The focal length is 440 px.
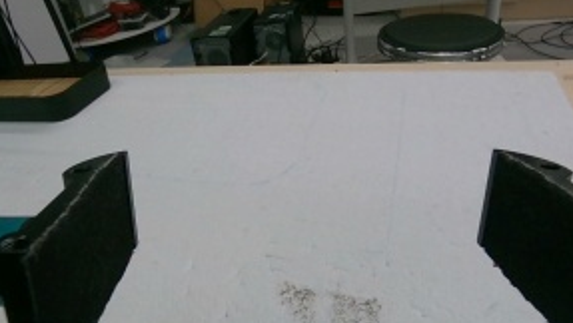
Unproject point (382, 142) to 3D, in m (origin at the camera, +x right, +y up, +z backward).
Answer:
(0.072, 0.014, -0.333)

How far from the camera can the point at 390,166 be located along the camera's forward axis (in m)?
0.31

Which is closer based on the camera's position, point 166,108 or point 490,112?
point 490,112

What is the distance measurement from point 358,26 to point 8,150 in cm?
250.8

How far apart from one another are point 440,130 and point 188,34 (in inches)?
115.50

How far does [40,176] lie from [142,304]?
0.629 ft

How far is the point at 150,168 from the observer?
0.34 m

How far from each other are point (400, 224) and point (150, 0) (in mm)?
3261

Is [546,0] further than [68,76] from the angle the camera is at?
Yes

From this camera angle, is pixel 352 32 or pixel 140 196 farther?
pixel 352 32

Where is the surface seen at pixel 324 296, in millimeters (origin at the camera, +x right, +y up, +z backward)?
(19, -68, -220)

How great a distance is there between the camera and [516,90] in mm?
376

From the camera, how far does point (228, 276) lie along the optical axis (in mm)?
239

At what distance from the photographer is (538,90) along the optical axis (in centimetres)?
37.1

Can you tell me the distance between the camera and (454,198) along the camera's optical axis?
10.65 inches

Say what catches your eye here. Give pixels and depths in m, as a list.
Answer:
- mat [332,308]: 0.213 m

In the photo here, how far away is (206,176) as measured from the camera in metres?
0.32

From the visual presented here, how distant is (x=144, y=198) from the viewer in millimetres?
309
